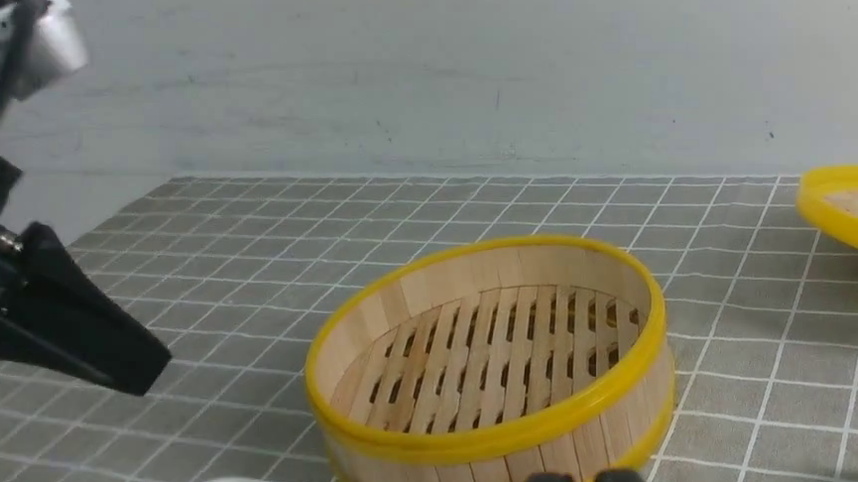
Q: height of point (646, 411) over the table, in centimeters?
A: Its height is 3.1 centimeters.
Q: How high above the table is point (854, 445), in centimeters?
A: It's 0.0 centimeters up.
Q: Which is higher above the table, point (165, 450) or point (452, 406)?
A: It's point (452, 406).
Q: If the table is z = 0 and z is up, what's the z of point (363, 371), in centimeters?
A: Its height is 3.1 centimeters.
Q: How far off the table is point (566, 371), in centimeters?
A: It's 2.6 centimeters up.
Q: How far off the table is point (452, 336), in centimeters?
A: It's 2.5 centimeters up.
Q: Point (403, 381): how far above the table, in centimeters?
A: It's 2.6 centimeters up.
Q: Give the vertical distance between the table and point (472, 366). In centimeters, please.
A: It's 2.6 centimeters up.
